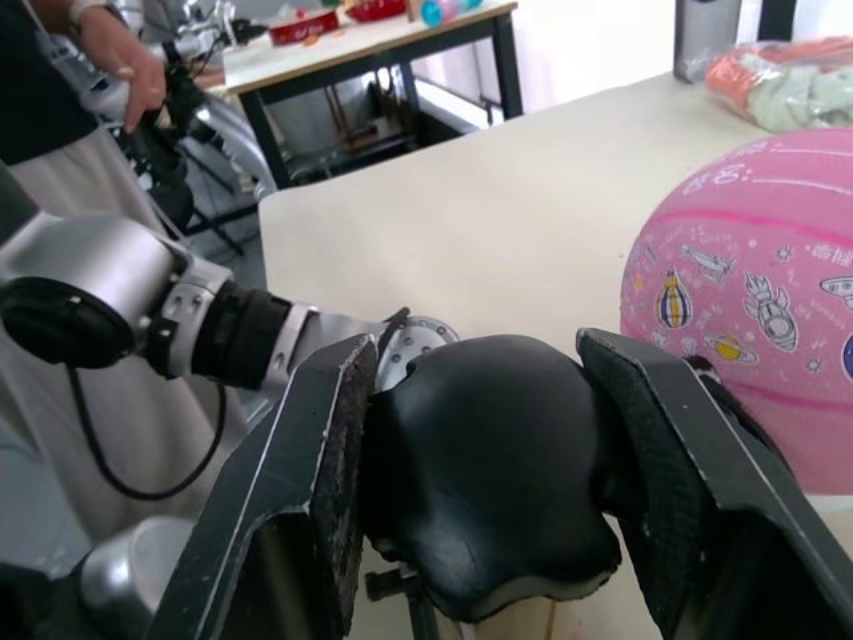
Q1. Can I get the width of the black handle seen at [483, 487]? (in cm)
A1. I'd put it at 3.8 centimeters.

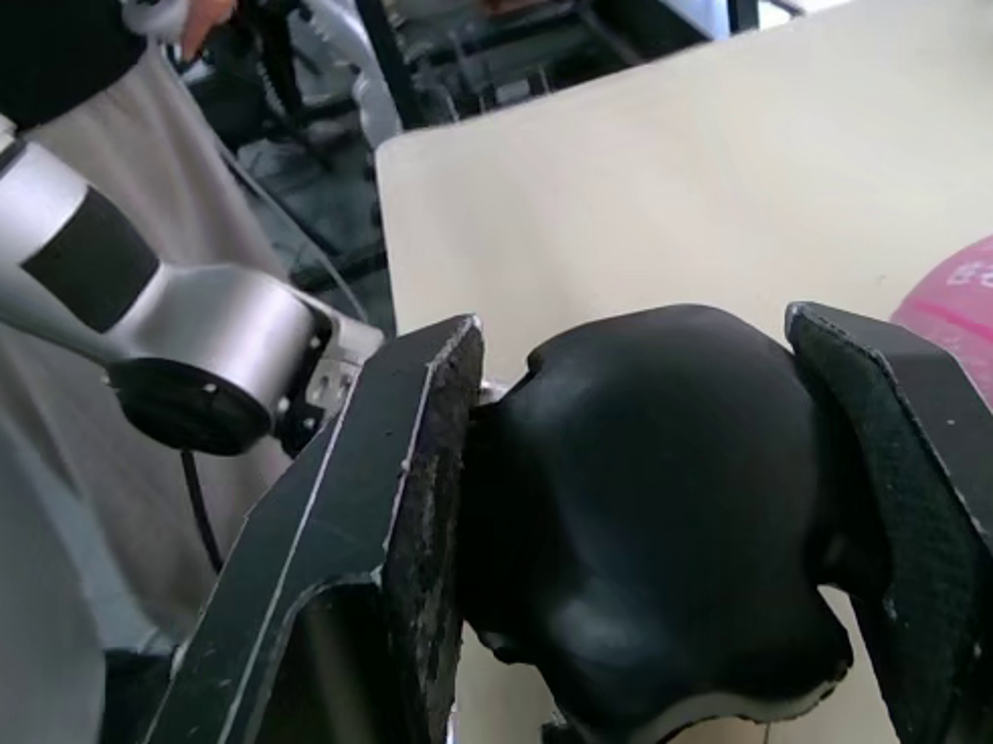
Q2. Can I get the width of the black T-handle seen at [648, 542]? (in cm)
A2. I'd put it at 4.0 centimeters.

